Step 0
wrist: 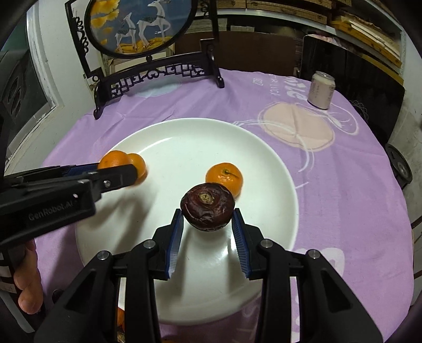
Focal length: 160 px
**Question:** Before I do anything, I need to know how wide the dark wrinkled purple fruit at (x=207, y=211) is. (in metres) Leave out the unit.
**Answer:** 0.040

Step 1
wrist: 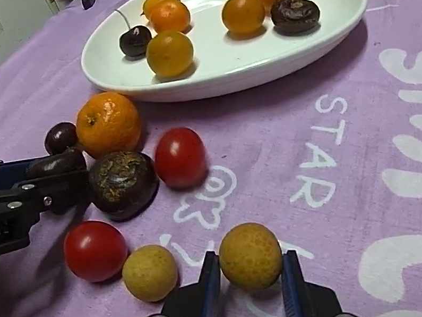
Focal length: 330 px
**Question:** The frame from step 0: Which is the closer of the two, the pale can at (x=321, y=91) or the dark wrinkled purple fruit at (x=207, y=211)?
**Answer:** dark wrinkled purple fruit

